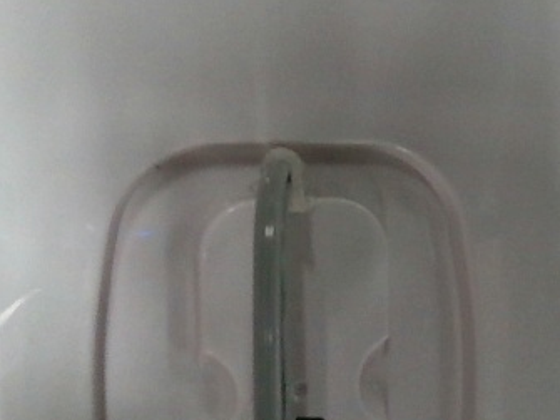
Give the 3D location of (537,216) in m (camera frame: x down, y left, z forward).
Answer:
(0.003, -0.102, 0.249)

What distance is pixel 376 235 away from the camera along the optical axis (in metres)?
0.241

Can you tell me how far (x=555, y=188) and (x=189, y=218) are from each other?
143mm

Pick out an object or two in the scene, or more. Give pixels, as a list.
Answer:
- thin clear handle (271, 286)

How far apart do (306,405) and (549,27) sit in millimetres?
173

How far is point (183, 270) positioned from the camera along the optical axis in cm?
22.8

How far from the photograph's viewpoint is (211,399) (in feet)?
0.744

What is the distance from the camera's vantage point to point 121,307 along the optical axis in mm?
226

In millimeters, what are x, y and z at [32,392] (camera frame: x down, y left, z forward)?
(60, 82, 220)

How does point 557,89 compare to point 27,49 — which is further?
point 557,89

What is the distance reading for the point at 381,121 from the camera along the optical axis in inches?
9.44

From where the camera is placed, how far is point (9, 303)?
0.220m

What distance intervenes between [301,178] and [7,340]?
0.372 ft

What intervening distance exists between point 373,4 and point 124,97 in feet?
0.314

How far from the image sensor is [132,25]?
0.744 feet

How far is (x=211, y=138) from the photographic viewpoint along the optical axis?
23.4cm
